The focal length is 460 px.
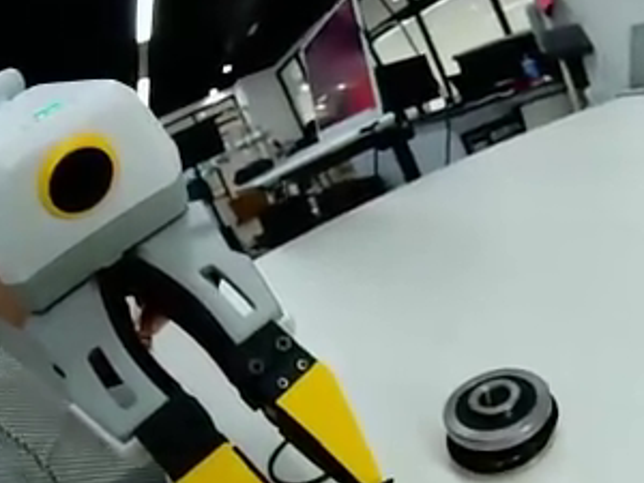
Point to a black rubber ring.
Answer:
(494, 458)

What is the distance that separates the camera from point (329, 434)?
13.2 centimetres

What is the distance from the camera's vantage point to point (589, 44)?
197.5 cm

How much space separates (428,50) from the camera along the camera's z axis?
12.895 feet

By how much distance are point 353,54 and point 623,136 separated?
463 millimetres

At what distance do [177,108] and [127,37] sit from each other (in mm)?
1604

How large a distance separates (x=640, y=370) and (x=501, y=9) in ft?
12.252

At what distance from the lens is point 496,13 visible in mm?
3139

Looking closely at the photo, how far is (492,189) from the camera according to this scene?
1.683ft

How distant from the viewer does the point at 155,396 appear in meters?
0.131

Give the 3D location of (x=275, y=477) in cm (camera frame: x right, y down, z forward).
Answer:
(-2.2, 10.5, 18.4)

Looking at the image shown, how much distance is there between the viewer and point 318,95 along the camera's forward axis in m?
0.971

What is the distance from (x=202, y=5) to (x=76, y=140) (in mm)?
3938

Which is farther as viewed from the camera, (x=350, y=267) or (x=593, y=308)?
(x=350, y=267)

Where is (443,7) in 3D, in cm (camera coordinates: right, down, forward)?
(102.9, -212.5, 356.7)

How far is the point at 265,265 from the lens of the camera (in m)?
0.602

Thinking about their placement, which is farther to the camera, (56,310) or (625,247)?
(625,247)

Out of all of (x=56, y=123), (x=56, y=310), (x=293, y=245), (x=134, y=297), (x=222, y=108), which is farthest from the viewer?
(x=222, y=108)
